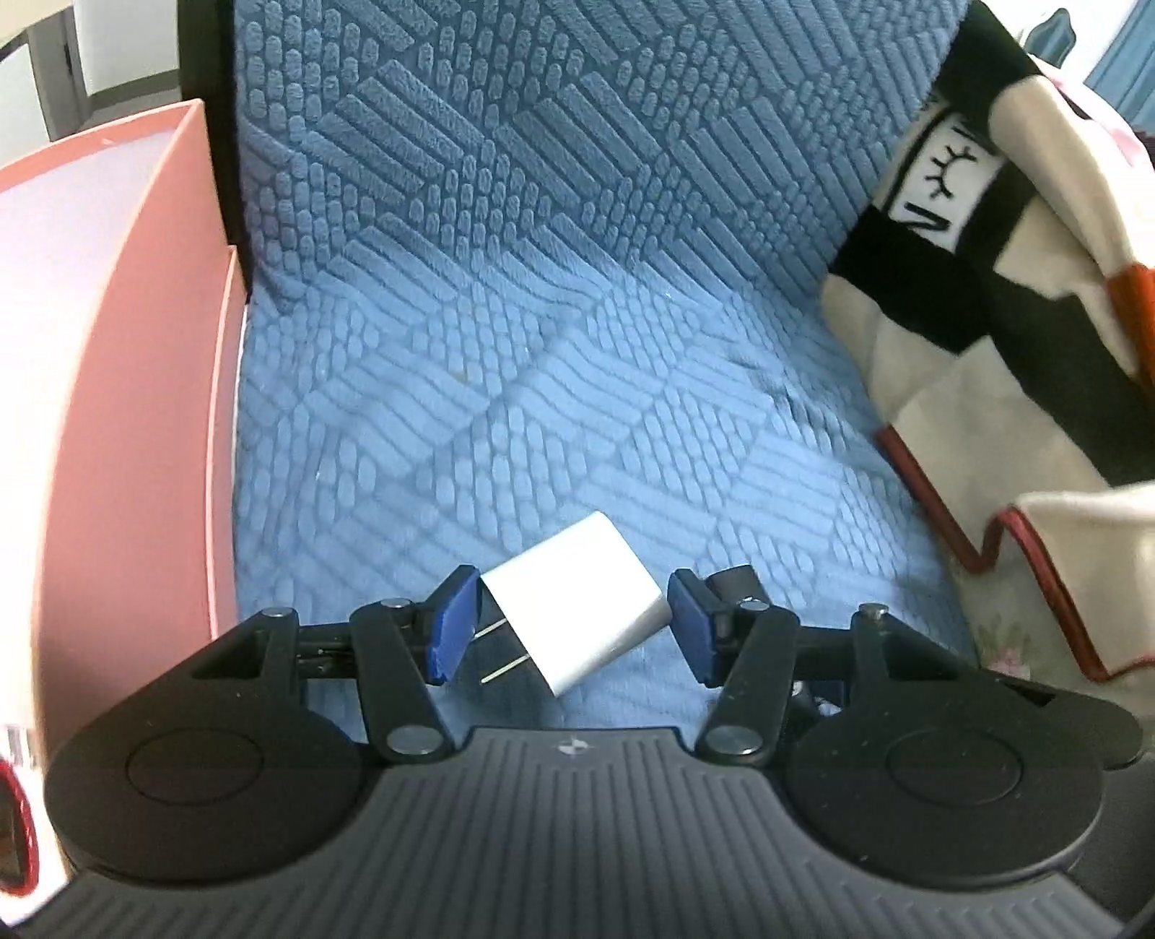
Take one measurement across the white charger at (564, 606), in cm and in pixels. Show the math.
Actual size ≈ 3.8 cm
Opposite edges: (518, 637), (638, 558)
Size in pixels = √((638 - 518)² + (637 - 558)²) = 144 px
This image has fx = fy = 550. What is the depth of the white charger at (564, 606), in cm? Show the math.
Distance = focal length × actual size / size in pixels = 550 × 3.8 / 144 = 14.5 cm
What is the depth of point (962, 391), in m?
0.26
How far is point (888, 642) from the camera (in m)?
0.08
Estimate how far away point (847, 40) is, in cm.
19.6
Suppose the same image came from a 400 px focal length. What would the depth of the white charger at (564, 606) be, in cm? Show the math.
Distance = focal length × actual size / size in pixels = 400 × 3.8 / 144 = 10.6 cm
